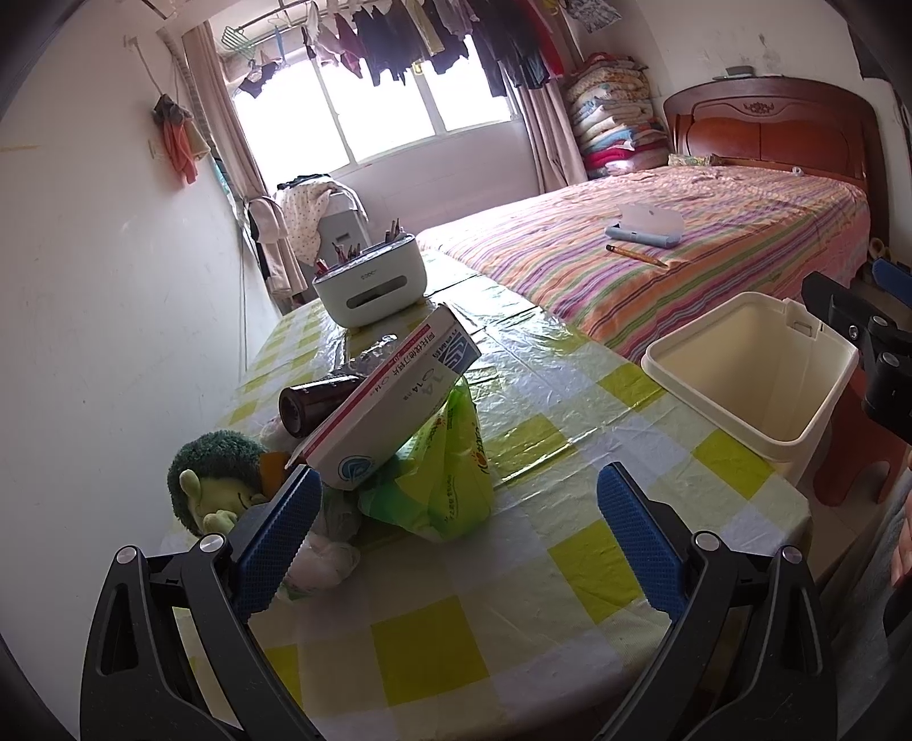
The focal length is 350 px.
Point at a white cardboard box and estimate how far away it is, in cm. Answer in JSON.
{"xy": [394, 399], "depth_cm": 19.3}
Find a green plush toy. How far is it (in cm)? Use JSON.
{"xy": [219, 485], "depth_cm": 21.4}
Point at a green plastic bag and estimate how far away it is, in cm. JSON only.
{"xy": [448, 473], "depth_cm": 20.5}
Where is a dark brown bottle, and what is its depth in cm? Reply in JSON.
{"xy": [317, 399], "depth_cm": 26.1}
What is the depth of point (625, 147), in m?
1.980
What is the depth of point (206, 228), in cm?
104.3
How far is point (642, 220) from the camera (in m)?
0.546
